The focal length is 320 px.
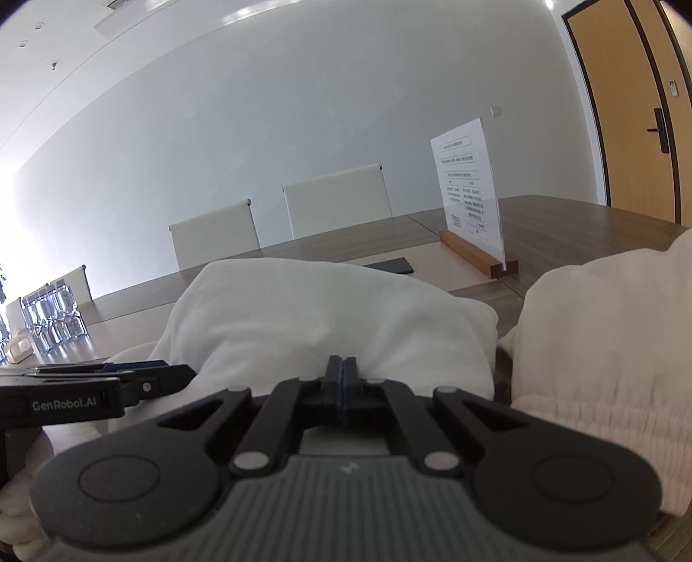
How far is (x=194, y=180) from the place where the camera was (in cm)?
216.8

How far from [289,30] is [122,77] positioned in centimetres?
155.5

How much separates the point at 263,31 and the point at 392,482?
108.77 inches

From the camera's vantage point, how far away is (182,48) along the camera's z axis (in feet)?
5.90

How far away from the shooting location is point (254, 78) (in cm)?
192.1

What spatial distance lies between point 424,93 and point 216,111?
5.049 feet

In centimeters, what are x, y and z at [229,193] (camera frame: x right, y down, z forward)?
(-85.6, -76.2, 219.9)

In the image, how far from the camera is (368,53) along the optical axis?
185.8 centimetres

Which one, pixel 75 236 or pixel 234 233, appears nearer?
pixel 234 233

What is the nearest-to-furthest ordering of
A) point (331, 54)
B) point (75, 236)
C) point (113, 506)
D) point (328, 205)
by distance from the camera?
1. point (113, 506)
2. point (328, 205)
3. point (331, 54)
4. point (75, 236)

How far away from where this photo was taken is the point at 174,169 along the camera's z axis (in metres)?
2.13

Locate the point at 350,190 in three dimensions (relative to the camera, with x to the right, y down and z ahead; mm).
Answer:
(17, -388, 1145)

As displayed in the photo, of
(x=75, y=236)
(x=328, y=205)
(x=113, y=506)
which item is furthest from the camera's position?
(x=75, y=236)

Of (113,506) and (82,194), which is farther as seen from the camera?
(82,194)

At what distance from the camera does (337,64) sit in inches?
74.45

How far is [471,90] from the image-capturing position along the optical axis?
1913 millimetres

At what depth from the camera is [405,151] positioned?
2089mm

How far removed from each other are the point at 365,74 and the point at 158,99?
1.66 metres

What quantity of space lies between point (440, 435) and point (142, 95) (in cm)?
305.9

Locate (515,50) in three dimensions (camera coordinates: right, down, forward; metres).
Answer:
(1.364, -1.977, 1.753)

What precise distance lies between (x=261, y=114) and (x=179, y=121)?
2.286 ft

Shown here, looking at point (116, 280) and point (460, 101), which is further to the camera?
point (116, 280)

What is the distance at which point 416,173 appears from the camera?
2.14 m
